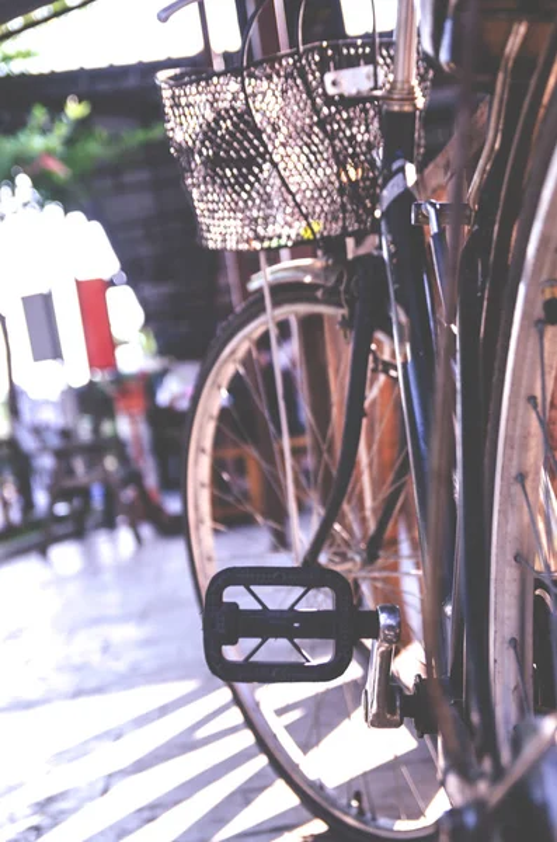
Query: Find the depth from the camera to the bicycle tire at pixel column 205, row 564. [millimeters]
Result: The bicycle tire at pixel column 205, row 564 appears at a camera distance of 2166 mm.
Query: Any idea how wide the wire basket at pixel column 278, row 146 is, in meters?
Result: The wire basket at pixel column 278, row 146 measures 0.30 m across.
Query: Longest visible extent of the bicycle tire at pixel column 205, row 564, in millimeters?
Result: Measured end to end, the bicycle tire at pixel column 205, row 564 is approximately 753 mm.
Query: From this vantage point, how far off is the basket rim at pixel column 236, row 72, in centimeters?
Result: From where the picture was taken, the basket rim at pixel column 236, row 72 is about 171 cm away.
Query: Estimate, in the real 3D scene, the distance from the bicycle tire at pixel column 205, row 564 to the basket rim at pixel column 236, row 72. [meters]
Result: From the bicycle tire at pixel column 205, row 564 to the basket rim at pixel column 236, row 72 it is 0.76 m.
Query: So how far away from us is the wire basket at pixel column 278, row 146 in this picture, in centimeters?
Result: The wire basket at pixel column 278, row 146 has a depth from the camera of 174 cm.
